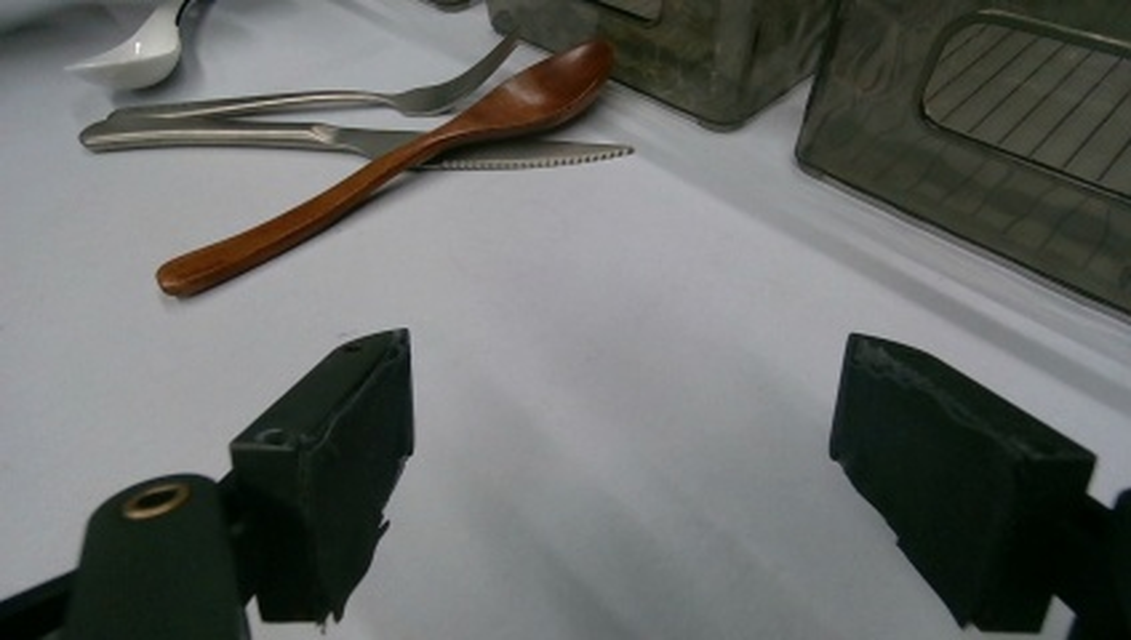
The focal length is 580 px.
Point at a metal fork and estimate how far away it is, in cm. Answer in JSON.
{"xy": [425, 100], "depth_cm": 24.7}
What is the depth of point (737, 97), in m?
0.211
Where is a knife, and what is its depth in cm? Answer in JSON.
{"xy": [118, 134], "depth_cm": 24.3}
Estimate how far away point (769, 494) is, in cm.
12.9
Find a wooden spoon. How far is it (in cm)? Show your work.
Position in the image: (548, 94)
Edge pixels: (161, 287), (612, 61)
Size in the image = sqrt((612 - 161)^2 + (287 - 61)^2) = 504 px
Real size ≈ 17.8 cm
Depth = focal length * real size / size in the image = 580 * 17.8 / 504 = 20.5 cm
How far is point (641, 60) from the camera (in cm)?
22.7
